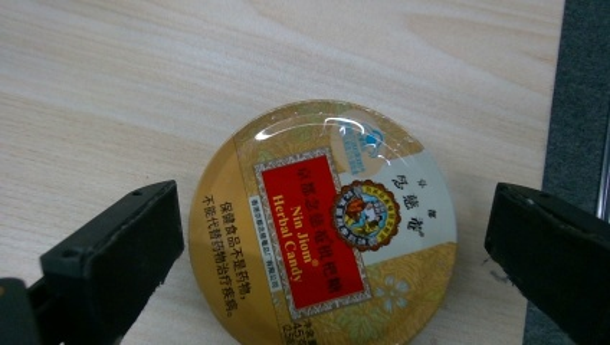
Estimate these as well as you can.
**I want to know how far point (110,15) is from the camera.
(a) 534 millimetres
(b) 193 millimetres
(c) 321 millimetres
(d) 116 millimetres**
(d)

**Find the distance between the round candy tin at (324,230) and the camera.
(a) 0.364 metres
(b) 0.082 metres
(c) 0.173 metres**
(b)

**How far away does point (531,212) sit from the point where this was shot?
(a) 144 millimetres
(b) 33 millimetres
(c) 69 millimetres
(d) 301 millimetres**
(c)

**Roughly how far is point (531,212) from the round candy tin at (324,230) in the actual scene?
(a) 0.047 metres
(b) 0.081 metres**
(a)

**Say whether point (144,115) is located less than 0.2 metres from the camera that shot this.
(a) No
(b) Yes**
(b)

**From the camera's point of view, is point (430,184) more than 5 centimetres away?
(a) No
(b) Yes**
(b)

